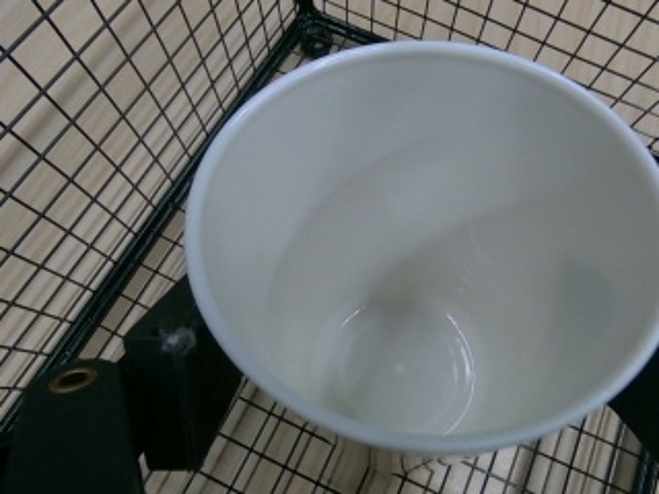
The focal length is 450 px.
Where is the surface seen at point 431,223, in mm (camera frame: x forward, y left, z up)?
(99, -23, 5)

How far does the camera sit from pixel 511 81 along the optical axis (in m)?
0.070

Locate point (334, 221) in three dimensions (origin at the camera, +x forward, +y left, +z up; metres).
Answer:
(0.096, -0.001, 0.006)

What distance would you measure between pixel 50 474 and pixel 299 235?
0.055 m

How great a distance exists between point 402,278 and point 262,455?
0.083m

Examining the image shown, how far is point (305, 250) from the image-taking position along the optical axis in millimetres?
96

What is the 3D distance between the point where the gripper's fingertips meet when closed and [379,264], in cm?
0.9

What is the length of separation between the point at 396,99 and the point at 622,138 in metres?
0.037

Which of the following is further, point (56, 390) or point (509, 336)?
point (509, 336)

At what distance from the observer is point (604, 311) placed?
6.5 cm

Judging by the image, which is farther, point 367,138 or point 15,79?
point 15,79

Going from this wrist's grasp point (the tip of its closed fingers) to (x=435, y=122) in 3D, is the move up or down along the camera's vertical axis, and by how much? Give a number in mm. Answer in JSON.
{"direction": "up", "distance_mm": 30}

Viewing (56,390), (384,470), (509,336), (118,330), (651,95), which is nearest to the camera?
(56,390)

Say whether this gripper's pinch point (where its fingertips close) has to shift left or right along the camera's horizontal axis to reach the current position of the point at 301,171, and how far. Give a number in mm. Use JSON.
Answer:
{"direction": "left", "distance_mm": 25}

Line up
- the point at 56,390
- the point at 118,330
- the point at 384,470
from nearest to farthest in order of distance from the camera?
1. the point at 56,390
2. the point at 384,470
3. the point at 118,330

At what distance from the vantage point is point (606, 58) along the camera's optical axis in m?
0.217

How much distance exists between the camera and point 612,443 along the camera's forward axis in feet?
0.501

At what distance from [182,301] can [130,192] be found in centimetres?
11.8

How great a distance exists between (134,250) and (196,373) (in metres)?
0.129

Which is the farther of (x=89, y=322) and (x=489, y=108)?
(x=89, y=322)

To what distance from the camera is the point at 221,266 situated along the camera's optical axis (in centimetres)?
6.5

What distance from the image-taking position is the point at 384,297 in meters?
0.133

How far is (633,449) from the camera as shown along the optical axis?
151 millimetres

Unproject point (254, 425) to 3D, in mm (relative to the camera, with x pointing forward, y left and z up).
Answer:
(162, 26, -64)

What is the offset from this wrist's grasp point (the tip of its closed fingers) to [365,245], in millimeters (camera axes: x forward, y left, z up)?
(-4, 11, 8)

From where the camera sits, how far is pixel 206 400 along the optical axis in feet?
0.244
